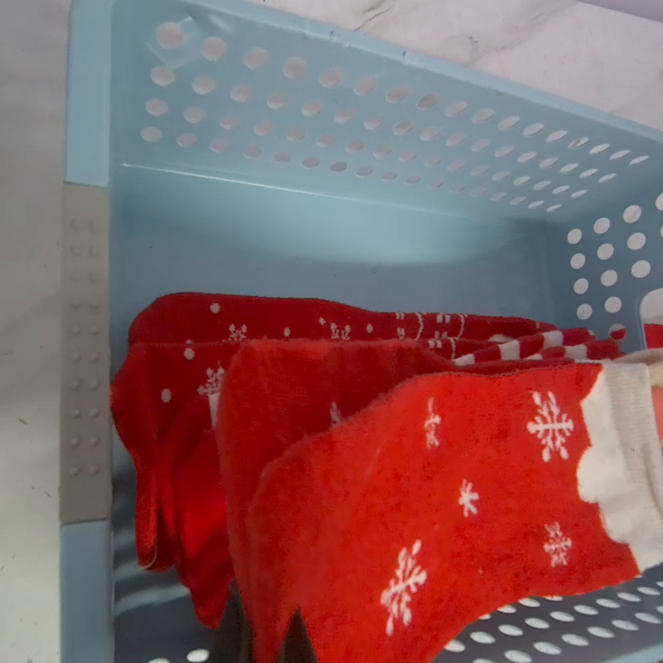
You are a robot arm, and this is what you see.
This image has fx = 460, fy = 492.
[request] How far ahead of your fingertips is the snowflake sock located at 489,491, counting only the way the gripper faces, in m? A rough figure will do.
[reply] 0.06 meters
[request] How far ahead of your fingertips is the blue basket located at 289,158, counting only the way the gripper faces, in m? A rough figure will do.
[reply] 0.17 meters
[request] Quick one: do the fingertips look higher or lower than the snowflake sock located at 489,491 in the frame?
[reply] lower
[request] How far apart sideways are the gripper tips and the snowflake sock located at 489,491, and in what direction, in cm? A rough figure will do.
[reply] right by 8 centimeters
